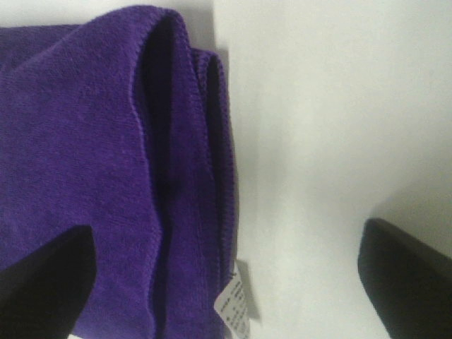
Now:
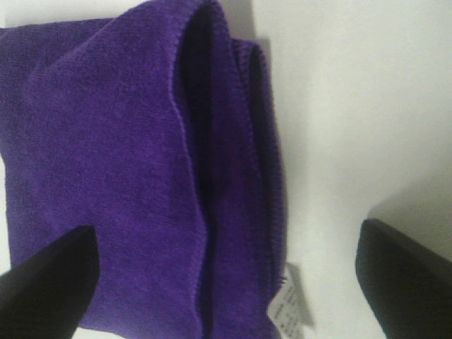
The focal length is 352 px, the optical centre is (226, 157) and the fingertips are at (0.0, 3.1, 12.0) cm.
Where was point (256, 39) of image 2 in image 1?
[215, 49]
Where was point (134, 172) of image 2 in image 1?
[94, 174]
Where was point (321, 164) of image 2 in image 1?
[270, 167]
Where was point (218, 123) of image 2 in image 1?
[176, 127]
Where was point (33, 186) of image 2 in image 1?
out of view
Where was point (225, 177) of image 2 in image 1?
[181, 179]
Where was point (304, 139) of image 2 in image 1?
[256, 143]
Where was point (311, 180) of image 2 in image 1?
[261, 182]
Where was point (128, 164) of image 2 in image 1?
[88, 166]
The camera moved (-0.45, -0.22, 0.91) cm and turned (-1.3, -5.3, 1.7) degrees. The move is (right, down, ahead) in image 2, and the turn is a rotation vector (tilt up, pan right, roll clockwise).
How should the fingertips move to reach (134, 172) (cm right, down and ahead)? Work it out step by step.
In image 1: (94, 174)
Lens distortion: small
Without the rotation = (94, 174) rotated by (1.3, 5.3, -1.7) degrees = (131, 169)
Shift in x = 131 - 134 = -3 px, too small to triangulate
Depth by eye ≈ 16.0 cm
Right of the camera = (x - centre x) * depth / focal length = (134 - 226) * 16.0 / 352 = -4.2 cm
Down from the camera = (y - centre y) * depth / focal length = (172 - 157) * 16.0 / 352 = 0.7 cm
Offset = (right, down, depth) - fingertips = (-4.2, 0.7, 16.0) - (0.0, 3.1, 12.0) = (-4.2, -2.4, 4.0) cm
Between the fingers? no
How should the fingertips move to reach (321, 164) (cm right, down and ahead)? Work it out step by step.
In image 1: (270, 167)
Lens distortion: small
Without the rotation = (270, 167) rotated by (1.3, 5.3, -1.7) degrees = (304, 157)
Shift in x = 304 - 321 = -17 px
Pixels from centre = 304 - 226 = 78 px
Depth = (focal length * move right - pixels from centre * move ahead) / shift = (352 * (-0.45) - 78 * 0.91) / (-17) = (-158.4 - 70.98) / (-17) = -229.38 / (-17) = 13.5 cm
Right of the camera = (x - centre x) * depth / focal length = (321 - 226) * 13.5 / 352 = 3.6 cm
Down from the camera = (y - centre y) * depth / focal length = (164 - 157) * 13.5 / 352 = 0.3 cm
Offset = (right, down, depth) - fingertips = (3.6, 0.3, 13.5) - (0.0, 3.1, 12.0) = (3.6, -2.8, 1.5) cm
Between the fingers? no
